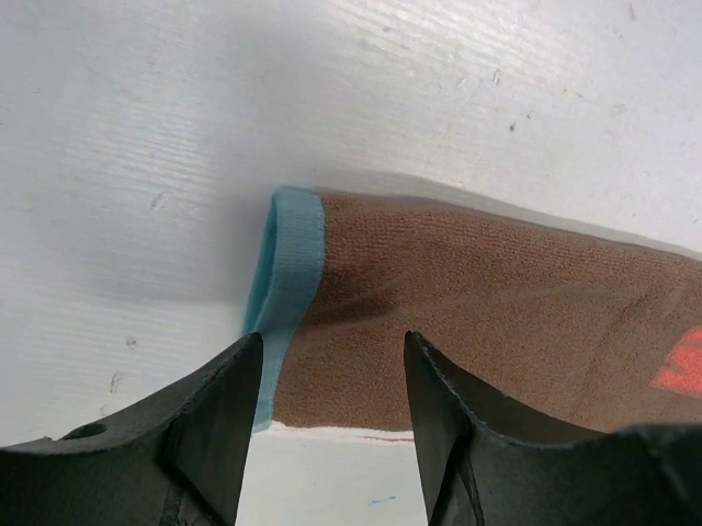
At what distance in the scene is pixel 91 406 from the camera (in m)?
0.181

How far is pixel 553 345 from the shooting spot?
0.628ft

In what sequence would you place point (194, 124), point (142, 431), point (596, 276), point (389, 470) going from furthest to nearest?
point (389, 470), point (596, 276), point (194, 124), point (142, 431)

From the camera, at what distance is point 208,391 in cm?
9.2

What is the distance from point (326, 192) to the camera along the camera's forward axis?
5.91 inches

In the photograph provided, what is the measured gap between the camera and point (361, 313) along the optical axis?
6.26 inches

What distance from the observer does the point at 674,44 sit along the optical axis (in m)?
0.143

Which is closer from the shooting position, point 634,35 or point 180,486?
point 180,486

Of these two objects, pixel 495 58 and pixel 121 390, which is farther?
pixel 121 390

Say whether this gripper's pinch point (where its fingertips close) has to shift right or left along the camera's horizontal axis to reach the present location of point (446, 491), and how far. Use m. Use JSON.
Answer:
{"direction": "right", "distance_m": 0.026}

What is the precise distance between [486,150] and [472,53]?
1.28 inches

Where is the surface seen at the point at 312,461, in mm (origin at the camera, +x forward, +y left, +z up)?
(217, 23, -99)

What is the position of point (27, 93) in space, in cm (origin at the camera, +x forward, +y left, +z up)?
(12.3, 9.6, 5.0)

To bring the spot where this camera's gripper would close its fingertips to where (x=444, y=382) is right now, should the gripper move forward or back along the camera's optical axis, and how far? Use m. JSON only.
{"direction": "back", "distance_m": 0.052}

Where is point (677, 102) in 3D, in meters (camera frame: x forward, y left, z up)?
(0.153, -0.115, 0.059)

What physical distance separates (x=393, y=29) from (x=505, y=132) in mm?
52

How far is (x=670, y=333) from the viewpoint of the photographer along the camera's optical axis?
0.648ft

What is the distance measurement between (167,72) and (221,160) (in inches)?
1.15

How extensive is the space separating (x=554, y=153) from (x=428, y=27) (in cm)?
6.5

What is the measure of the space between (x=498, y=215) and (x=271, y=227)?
8.6 centimetres

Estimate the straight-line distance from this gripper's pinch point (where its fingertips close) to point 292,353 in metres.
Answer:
0.024

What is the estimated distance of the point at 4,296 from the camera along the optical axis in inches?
5.97

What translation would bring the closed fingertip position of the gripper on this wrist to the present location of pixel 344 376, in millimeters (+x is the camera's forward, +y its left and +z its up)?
(27, -3, -21)

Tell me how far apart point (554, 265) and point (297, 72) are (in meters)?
0.114

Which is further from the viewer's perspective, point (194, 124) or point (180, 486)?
point (194, 124)

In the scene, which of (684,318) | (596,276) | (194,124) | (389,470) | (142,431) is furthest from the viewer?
(389,470)

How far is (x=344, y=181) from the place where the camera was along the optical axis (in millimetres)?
149
